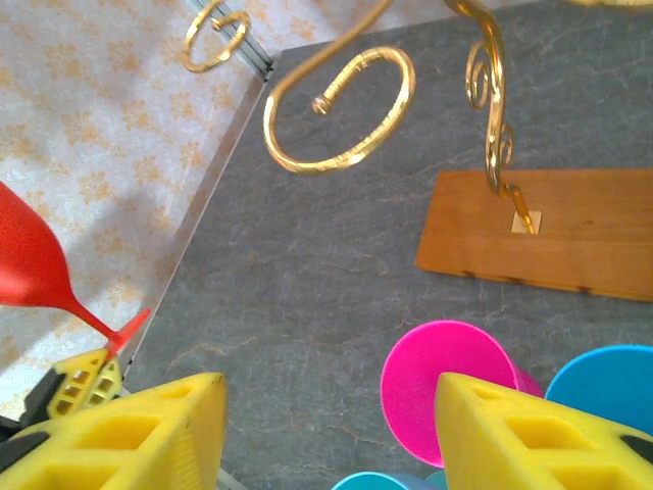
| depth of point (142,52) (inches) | 26.8 |
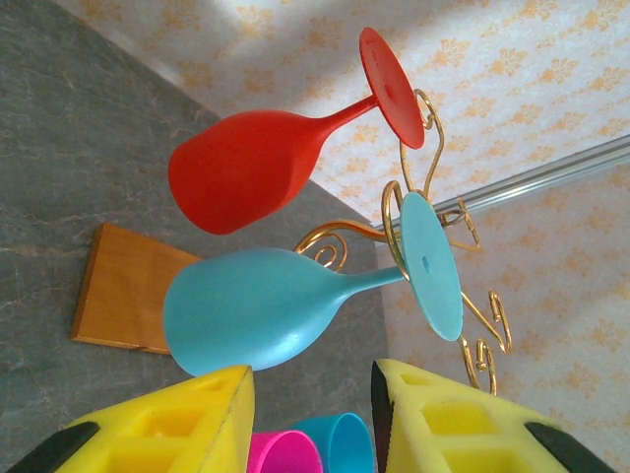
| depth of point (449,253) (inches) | 8.7 |
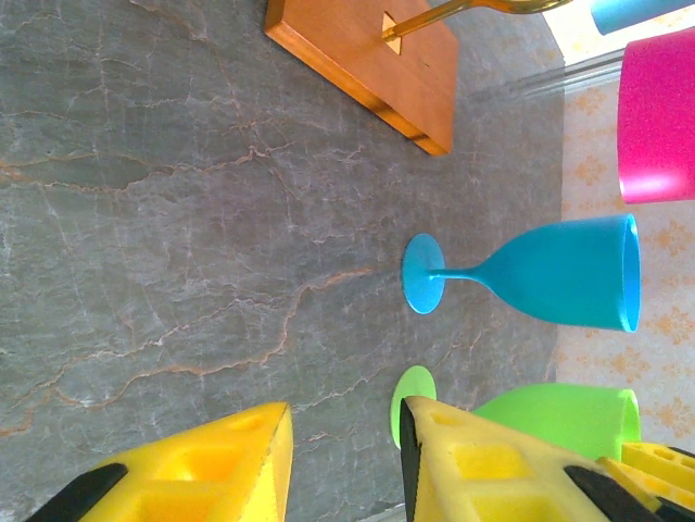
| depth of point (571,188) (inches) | 32.4 |
